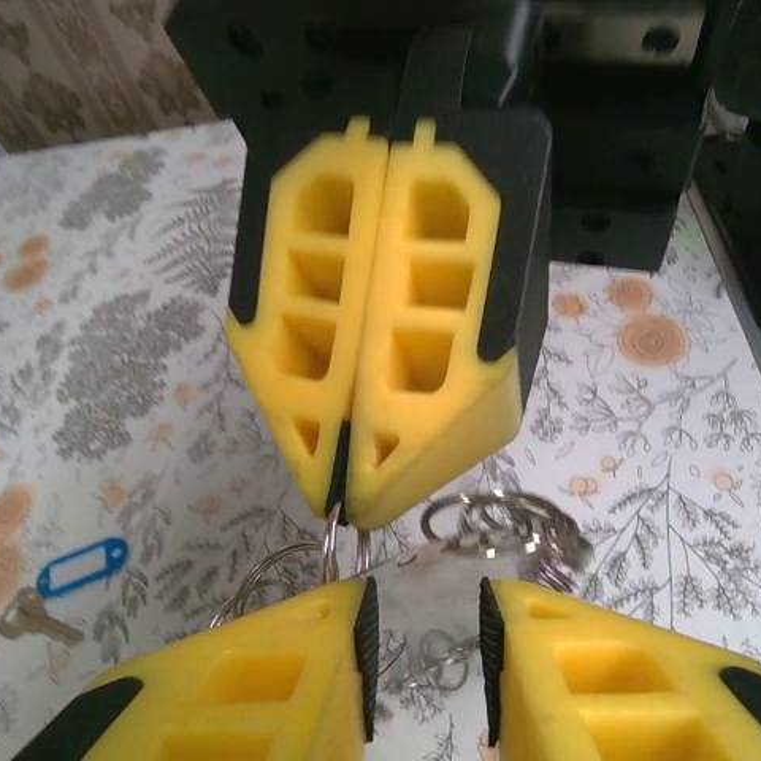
**Would panning the wrist camera slightly left bring the small metal key at (26, 617) nearer the image centre?**
Yes.

**With pixel x growing to the right, is the gripper's x-coordinate smaller or larger than the blue tag at (97, 562)'s in the camera image?**
Larger.

